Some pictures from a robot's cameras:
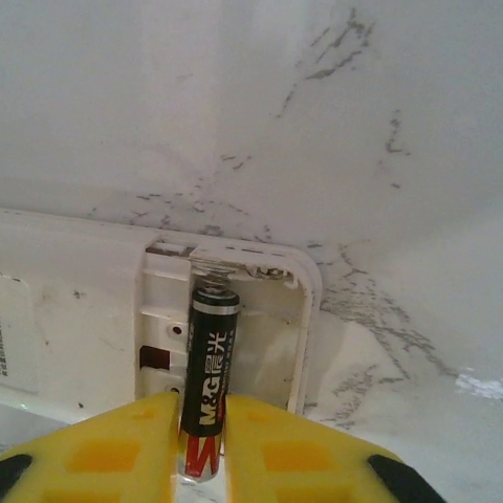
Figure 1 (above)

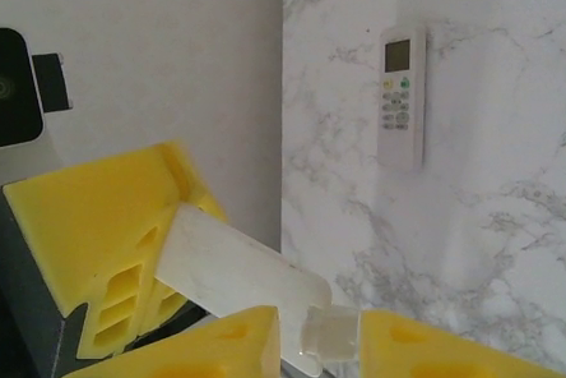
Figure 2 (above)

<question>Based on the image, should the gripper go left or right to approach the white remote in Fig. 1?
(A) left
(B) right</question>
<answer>A</answer>
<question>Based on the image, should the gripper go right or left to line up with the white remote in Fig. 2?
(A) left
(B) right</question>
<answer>B</answer>
